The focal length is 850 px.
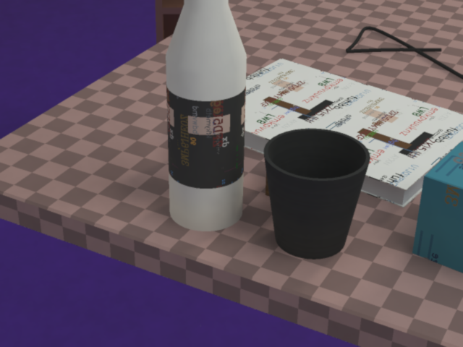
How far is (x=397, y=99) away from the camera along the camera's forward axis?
0.848 meters

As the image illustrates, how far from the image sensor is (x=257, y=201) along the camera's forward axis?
0.715 meters

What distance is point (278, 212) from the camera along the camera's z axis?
63.5 cm

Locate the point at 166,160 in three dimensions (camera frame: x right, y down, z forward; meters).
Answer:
(-0.059, -0.012, 0.772)

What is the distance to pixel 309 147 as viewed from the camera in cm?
66.7

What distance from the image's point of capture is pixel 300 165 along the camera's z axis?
67.1 centimetres

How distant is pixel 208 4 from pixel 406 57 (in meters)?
0.448

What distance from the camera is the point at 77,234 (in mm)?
698

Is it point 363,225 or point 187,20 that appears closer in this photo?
point 187,20

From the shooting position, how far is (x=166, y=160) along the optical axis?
772 millimetres

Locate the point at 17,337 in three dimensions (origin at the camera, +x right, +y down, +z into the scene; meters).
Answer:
(-0.479, 0.367, 1.903)

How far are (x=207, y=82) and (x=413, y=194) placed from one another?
22.3 centimetres

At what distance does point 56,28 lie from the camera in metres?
3.513

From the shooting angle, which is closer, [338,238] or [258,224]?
[338,238]

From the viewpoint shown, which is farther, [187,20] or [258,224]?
[258,224]

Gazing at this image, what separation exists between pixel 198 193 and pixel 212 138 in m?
0.050

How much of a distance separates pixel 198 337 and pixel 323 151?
1.311 meters
